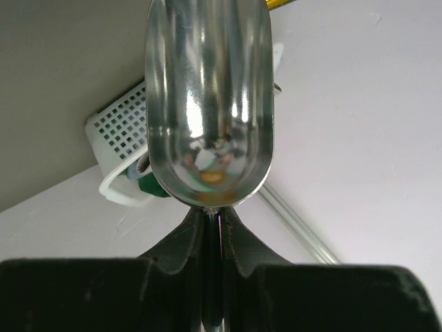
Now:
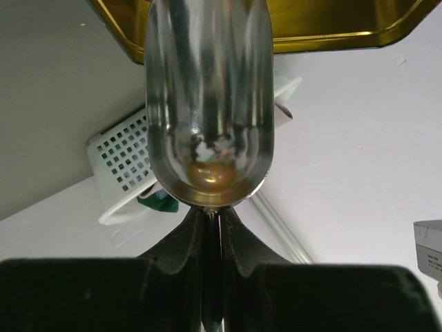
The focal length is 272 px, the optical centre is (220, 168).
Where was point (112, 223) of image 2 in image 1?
[114, 199]
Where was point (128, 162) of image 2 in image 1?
[125, 133]
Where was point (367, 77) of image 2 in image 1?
[348, 41]
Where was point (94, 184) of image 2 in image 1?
[97, 175]
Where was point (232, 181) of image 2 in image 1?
moved
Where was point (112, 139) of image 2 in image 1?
[108, 115]
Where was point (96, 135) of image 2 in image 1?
[93, 114]
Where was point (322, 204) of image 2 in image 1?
[323, 179]
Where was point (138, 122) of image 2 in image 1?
[131, 97]
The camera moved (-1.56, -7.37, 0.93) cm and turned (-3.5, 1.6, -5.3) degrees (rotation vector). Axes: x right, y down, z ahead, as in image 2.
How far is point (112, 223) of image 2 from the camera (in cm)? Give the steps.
In image 1: (114, 199)
Lens distortion: small
With the camera's turn undone = (114, 199) rotated by (3.5, -1.6, 5.3) degrees = (104, 172)
Parallax in y = 172 - 223 = -51 px
Pixels from centre = 172 - 168 = 4 px
Depth = (focal length * move down - pixels from centre * move ahead) / parallax = (272 * (-7.37) - 4 * 0.93) / (-51) = (-2004.64 - 3.72) / (-51) = -2008.36 / (-51) = 39.4 cm
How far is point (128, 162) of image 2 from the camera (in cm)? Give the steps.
In image 1: (125, 133)
Lens distortion: small
With the camera's turn undone = (125, 133) rotated by (3.5, -1.6, 5.3) degrees = (120, 106)
Parallax in y = 106 - 162 = -56 px
Pixels from centre = 106 - 168 = -62 px
Depth = (focal length * move down - pixels from centre * move ahead) / parallax = (272 * (-7.37) - (-62) * 0.93) / (-56) = (-2004.64 - (-57.66)) / (-56) = -1946.98 / (-56) = 34.8 cm
